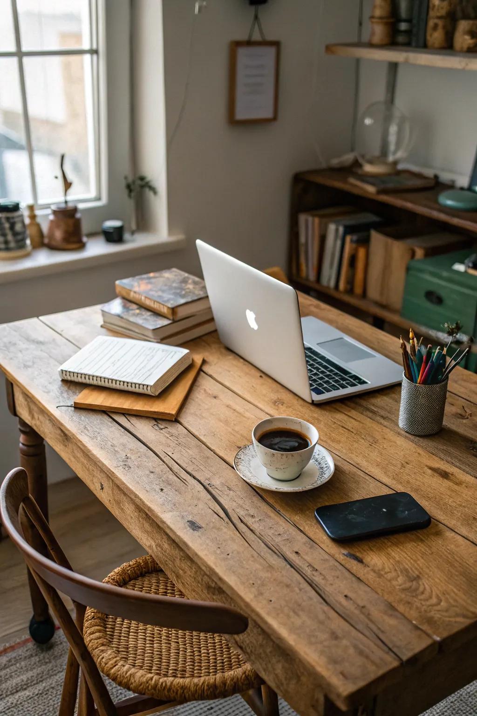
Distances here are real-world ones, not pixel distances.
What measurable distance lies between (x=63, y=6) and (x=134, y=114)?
1.32 feet

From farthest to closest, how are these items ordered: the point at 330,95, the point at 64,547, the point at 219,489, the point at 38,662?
the point at 330,95
the point at 64,547
the point at 38,662
the point at 219,489

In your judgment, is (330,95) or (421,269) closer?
(421,269)

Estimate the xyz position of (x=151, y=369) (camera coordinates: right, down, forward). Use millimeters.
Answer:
(-190, 25, 1574)

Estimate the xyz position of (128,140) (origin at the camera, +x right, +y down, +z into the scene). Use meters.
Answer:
(-0.39, -0.77, 2.55)

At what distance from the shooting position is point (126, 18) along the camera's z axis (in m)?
2.37

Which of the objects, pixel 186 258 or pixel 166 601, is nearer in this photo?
pixel 166 601

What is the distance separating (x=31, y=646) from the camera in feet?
6.42

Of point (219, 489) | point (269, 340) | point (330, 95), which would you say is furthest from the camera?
point (330, 95)

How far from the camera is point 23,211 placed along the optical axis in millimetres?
2439

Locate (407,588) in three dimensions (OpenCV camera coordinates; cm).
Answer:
(24, 33, 102)

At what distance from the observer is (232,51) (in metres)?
2.45

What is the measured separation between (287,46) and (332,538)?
2035 millimetres

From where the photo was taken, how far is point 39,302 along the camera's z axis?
93.7 inches

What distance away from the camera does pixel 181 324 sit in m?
1.79

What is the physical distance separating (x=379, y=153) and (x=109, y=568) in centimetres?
181

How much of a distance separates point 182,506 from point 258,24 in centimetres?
191

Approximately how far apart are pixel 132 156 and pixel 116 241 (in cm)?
33

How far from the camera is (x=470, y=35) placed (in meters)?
2.20

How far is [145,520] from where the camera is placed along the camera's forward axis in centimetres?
127

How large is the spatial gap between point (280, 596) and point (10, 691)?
1159 millimetres

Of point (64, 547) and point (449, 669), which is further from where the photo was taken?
point (64, 547)

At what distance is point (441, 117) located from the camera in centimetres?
266
